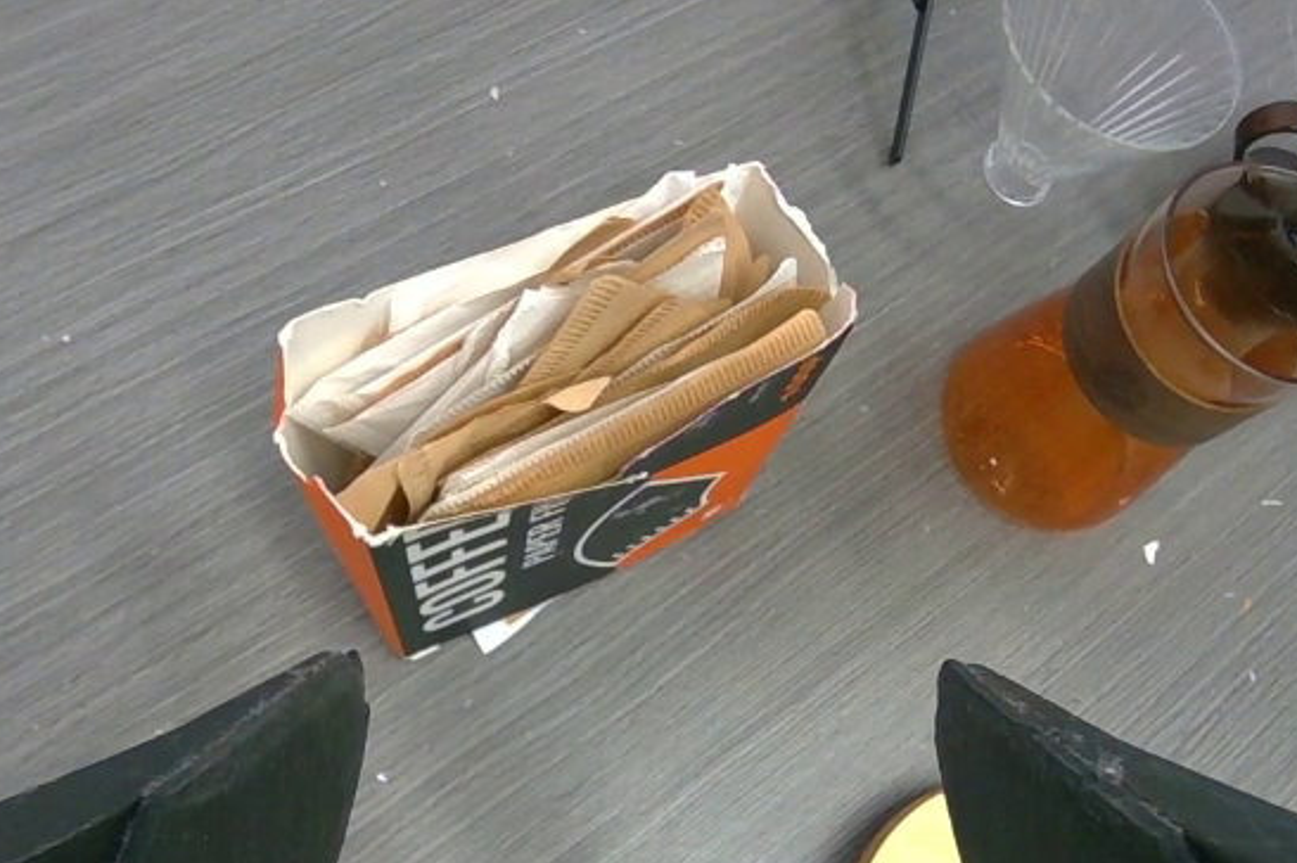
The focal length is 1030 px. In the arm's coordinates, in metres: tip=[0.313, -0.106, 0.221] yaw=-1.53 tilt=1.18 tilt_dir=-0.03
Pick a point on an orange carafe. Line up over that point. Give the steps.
Orange carafe: pixel (1155, 352)
Going straight down, the gripper lands at: (550, 786)
Offset right in the image ≈ 0.168 m
Offset up in the image ≈ 0.120 m
Image right, in the arm's axes = (cos(yaw), sin(yaw)) = (cos(-1.53), sin(-1.53)) = (0.041, -0.999)
Image up, in the arm's axes = (-sin(yaw), cos(yaw)) = (0.999, 0.041)
Move = offset right · image right + offset up · image up = 0.168 · (0.041, -0.999) + 0.120 · (0.999, 0.041) = (0.127, -0.163) m
New position = tip + move = (0.313, -0.106) + (0.127, -0.163) = (0.440, -0.269) m
Distance to move = √(0.127² + (-0.163)²) = 0.207 m
Already lined up (within 0.02 m)? 0.207 ≥ 0.02, so no
